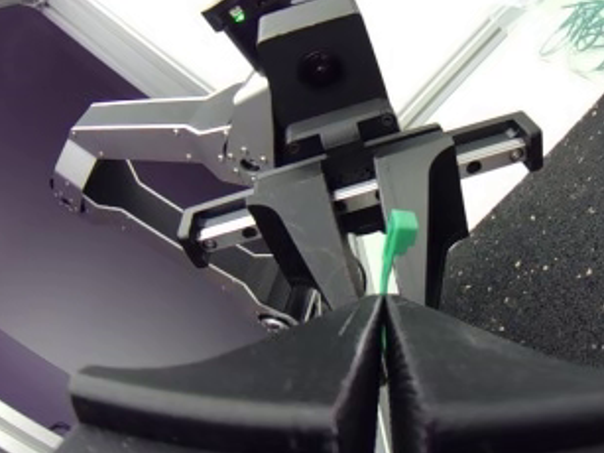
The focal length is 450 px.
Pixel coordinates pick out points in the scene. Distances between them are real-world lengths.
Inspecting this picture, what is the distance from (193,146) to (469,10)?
2.036 feet

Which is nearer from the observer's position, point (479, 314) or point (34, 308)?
point (479, 314)

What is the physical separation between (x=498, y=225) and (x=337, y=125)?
0.344m

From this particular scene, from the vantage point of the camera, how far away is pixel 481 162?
17.4 centimetres

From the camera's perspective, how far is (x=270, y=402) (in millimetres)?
43

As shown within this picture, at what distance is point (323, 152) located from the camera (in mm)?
184

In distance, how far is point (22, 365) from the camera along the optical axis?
1.198m

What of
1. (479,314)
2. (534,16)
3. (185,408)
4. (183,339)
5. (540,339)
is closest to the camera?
(185,408)

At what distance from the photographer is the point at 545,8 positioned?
561 mm

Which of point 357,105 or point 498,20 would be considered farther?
point 498,20

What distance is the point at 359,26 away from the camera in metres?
0.158

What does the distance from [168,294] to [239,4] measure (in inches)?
59.25

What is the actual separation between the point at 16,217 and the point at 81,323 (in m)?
0.414

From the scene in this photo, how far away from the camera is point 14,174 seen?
1328 mm

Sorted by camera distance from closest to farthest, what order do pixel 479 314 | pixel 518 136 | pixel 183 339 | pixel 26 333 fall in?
1. pixel 518 136
2. pixel 479 314
3. pixel 26 333
4. pixel 183 339

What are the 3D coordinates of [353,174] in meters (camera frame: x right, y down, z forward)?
(0.021, -0.022, 0.186)

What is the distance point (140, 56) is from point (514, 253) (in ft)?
2.228

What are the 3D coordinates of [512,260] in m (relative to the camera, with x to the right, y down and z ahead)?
(0.207, 0.037, 0.410)

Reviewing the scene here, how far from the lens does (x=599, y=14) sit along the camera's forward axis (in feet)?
1.512

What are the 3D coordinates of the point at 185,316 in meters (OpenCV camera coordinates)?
(-0.440, 0.334, 1.616)

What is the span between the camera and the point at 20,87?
1246 mm

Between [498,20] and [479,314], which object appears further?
[498,20]

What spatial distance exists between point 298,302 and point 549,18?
0.547m
